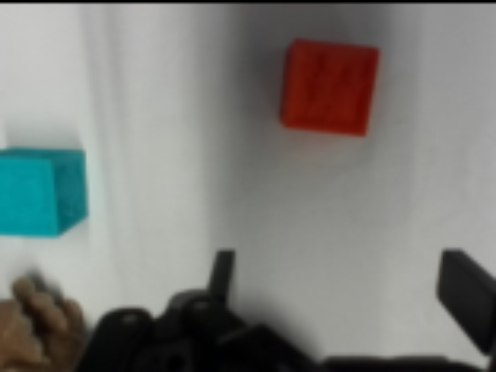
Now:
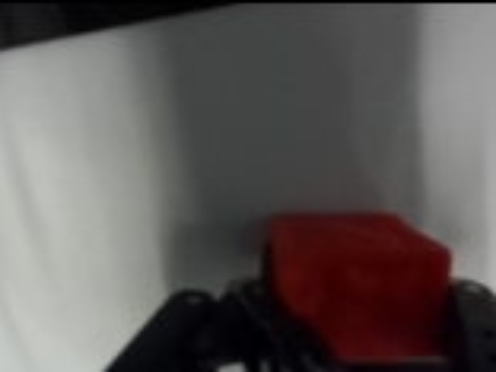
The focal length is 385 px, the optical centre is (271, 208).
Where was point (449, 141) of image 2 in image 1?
[388, 20]
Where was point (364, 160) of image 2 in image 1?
[337, 26]
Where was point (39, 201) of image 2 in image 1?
[148, 29]
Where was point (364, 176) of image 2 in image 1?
[336, 36]
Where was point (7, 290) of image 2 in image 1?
[123, 83]
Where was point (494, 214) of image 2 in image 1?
[410, 70]
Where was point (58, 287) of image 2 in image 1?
[152, 84]
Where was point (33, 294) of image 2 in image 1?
[137, 86]
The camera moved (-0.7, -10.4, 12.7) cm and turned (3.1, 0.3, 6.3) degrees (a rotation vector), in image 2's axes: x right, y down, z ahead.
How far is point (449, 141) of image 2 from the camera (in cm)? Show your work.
Match in image 1: (388, 20)
Lens distortion: small
Without the rotation = (388, 20) rotated by (-3.1, -0.3, -6.3) degrees = (363, 34)
Shift in y = 34 − 141 = -107 px
Pixels from centre = 34 − 208 = -174 px
Depth = (focal length × move down − pixels from centre × move ahead) ÷ shift = (385 × (-10.4) − (-174) × 12.7) ÷ (-107) = (-4004 − (-2209.8)) ÷ (-107) = -1794.2 ÷ (-107) = 16.8 cm
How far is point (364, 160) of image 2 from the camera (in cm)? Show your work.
Match in image 1: (337, 26)
Lens distortion: small
Without the rotation = (337, 26) rotated by (-3.1, -0.3, -6.3) degrees = (315, 45)
Shift in y = 45 − 160 = -115 px
Pixels from centre = 45 − 208 = -163 px
Depth = (focal length × move down − pixels from centre × move ahead) ÷ shift = (385 × (-10.4) − (-163) × 12.7) ÷ (-115) = (-4004 − (-2070.1)) ÷ (-115) = -1933.9 ÷ (-115) = 16.8 cm
